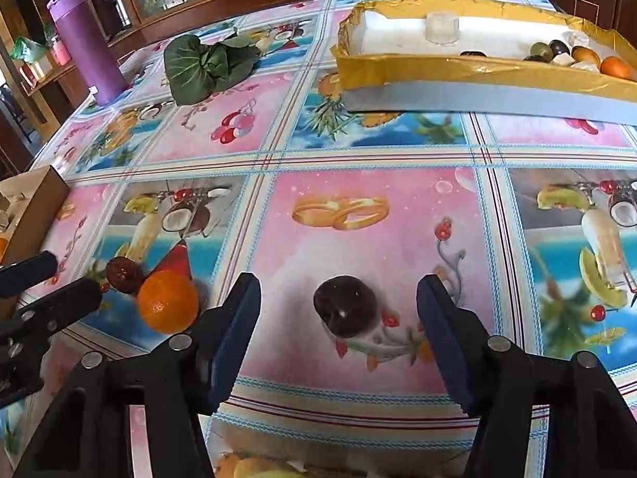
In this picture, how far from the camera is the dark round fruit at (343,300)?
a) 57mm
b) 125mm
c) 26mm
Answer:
b
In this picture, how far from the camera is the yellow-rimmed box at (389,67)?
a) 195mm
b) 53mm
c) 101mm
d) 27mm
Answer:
a
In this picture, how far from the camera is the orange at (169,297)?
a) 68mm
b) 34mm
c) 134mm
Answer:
c
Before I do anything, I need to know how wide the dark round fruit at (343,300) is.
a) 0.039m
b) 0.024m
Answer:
b
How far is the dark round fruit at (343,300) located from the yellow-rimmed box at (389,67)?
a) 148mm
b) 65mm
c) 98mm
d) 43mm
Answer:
a
